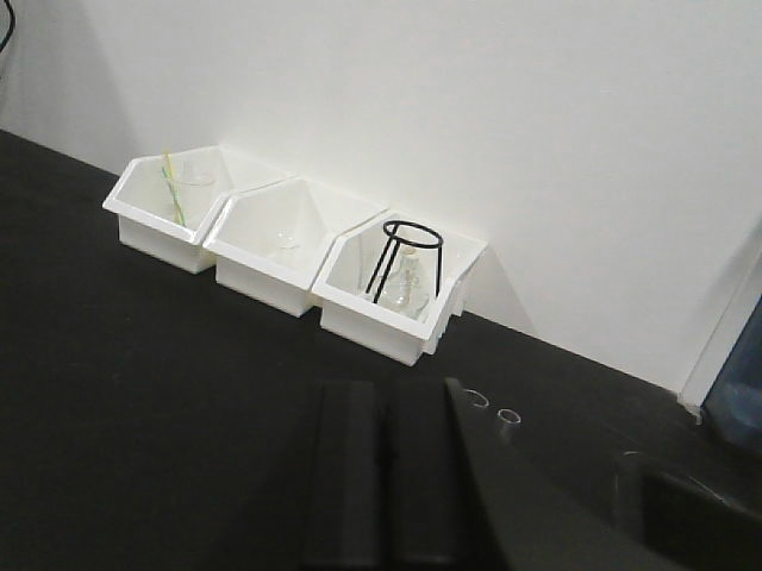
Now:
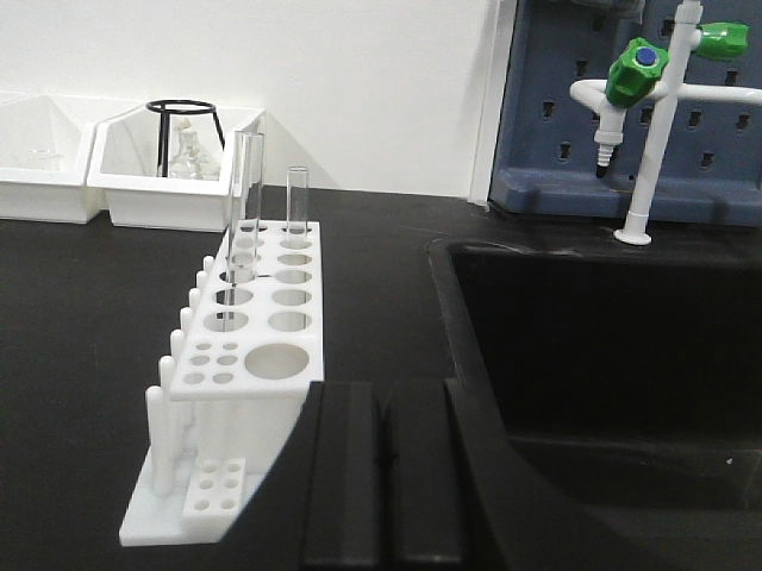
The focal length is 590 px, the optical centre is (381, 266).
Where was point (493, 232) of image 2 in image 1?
[699, 461]
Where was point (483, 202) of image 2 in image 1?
[695, 409]
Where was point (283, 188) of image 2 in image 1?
[482, 320]
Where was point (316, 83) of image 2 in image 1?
[547, 234]
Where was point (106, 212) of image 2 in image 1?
[318, 309]
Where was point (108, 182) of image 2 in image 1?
[329, 294]
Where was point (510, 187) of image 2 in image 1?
[735, 413]
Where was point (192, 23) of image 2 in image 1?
[447, 152]
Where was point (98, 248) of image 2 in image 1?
[302, 353]
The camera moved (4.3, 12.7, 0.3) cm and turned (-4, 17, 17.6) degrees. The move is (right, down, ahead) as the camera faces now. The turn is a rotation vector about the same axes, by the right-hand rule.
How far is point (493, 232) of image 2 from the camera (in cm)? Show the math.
In image 1: (699, 461)
Lens distortion: small
Corrected for the turn = (699, 461) rotated by (4, -17, -17.6) degrees = (530, 331)
Shift in y = 331 - 232 = 99 px
Pixels from centre = 331 - 266 = 65 px
Depth = (focal length * move down - pixels from centre * move ahead) / shift = (590 * 12.7 - 65 * 0.3) / 99 = (7493 - 19.5) / 99 = 7473.5 / 99 = 75.5 cm
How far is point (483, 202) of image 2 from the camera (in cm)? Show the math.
In image 1: (695, 409)
Lens distortion: small
Corrected for the turn = (695, 409) rotated by (4, -17, -17.6) degrees = (515, 289)
Shift in y = 289 - 202 = 87 px
Pixels from centre = 289 - 266 = 23 px
Depth = (focal length * move down - pixels from centre * move ahead) / shift = (590 * 12.7 - 23 * 0.3) / 87 = (7493 - 6.9) / 87 = 7486.1 / 87 = 86.0 cm
